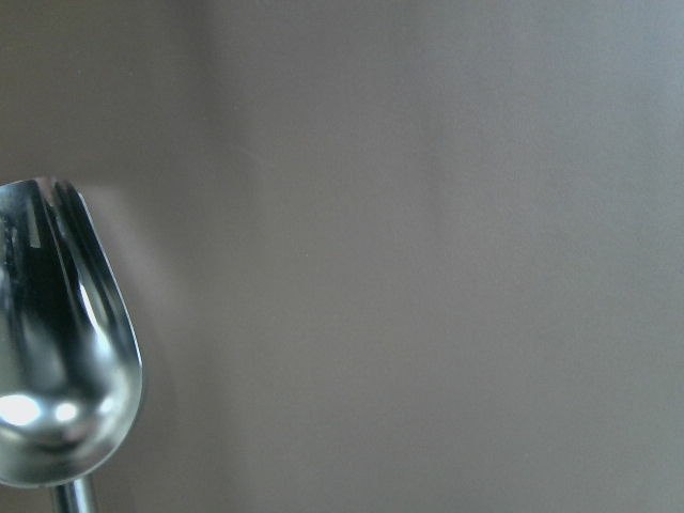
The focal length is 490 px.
The point at (542, 199) sits 27.2 cm from the camera.
The actual distance between the point at (138, 93) and the point at (352, 469) is close to 23.8 cm.
In this photo, of the point at (138, 93) and the point at (637, 475), the one closer to the camera is the point at (138, 93).
By my estimate, the point at (134, 185) is 25.7 cm from the camera.
